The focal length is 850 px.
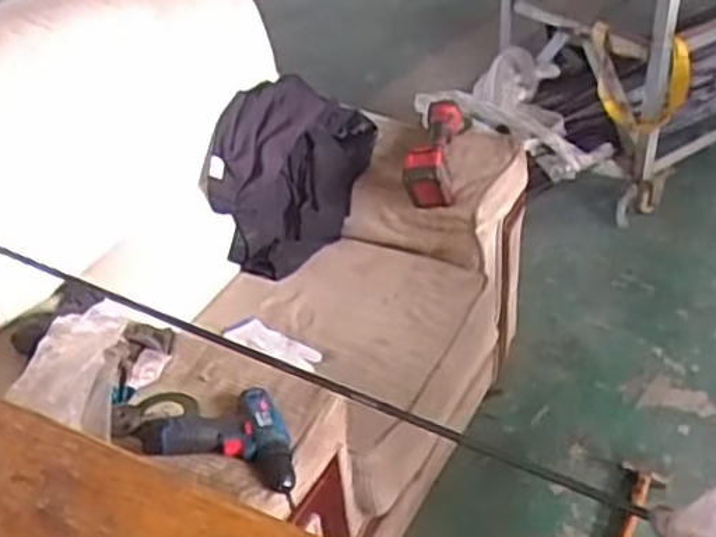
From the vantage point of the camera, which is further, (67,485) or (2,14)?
(2,14)

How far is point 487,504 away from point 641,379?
1.844 feet

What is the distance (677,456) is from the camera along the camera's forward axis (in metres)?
1.73

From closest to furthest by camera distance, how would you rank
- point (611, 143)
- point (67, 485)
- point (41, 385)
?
point (67, 485)
point (41, 385)
point (611, 143)

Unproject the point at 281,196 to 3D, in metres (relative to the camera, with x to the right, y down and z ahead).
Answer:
(-0.157, -0.149, 1.775)

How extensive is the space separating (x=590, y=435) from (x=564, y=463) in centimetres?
9.8

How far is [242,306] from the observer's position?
165.1 cm

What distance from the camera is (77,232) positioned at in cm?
169.1

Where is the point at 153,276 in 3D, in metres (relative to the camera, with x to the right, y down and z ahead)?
(-0.418, 0.016, 1.770)

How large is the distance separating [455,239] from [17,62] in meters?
0.86

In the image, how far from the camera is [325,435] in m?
1.25

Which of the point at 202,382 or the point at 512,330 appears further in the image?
the point at 512,330

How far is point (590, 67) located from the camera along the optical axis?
8.006ft

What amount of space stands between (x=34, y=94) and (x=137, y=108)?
0.23 m

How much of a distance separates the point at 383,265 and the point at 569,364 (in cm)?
57.4

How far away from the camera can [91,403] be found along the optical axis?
1.26 m

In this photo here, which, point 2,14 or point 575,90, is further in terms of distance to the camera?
point 575,90

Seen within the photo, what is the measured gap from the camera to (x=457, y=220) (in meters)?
1.69

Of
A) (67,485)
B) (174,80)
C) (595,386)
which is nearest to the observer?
(67,485)

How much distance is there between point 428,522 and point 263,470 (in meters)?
0.58

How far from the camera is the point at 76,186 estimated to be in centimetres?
162.7

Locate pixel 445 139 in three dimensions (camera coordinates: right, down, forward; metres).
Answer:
(0.185, -0.274, 1.797)

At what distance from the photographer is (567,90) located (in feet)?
8.26
